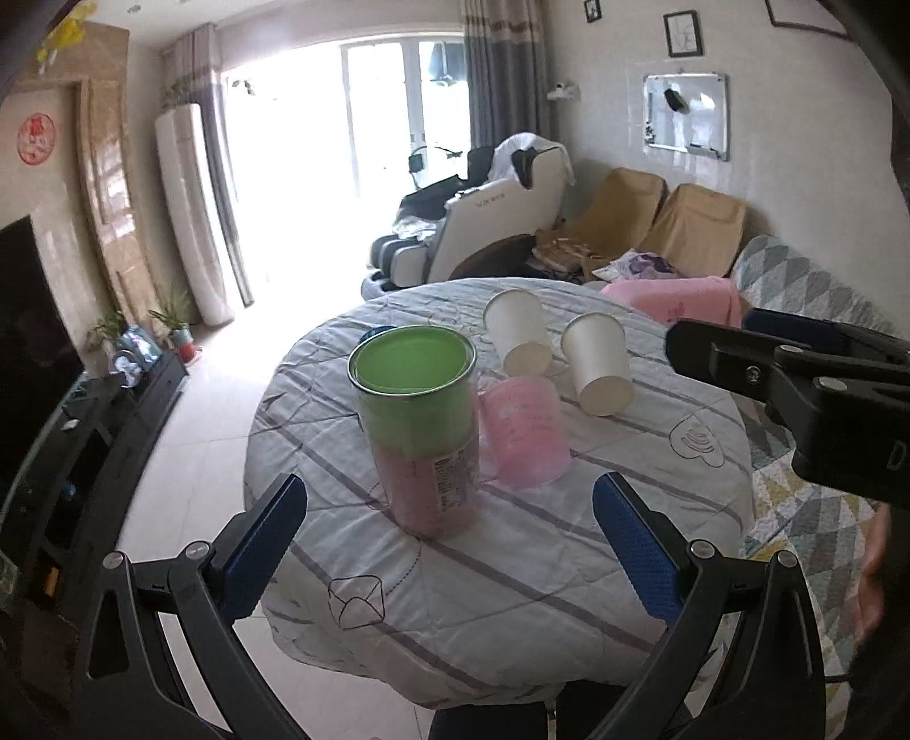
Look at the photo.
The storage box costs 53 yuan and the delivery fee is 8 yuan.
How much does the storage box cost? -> The storage box costs 53 yuan.
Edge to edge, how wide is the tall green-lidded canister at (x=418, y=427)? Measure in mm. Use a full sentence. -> The span of the tall green-lidded canister at (x=418, y=427) from edge to edge is 63 mm.
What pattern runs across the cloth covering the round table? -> The pale cloth has dark diagonal stripes with small line drawings between them.
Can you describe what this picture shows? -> A gripper is held over a cloth-covered round table with several cups on it, in a bright living room with a massage chair and a large window.
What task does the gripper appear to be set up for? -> Picking up or stacking cups
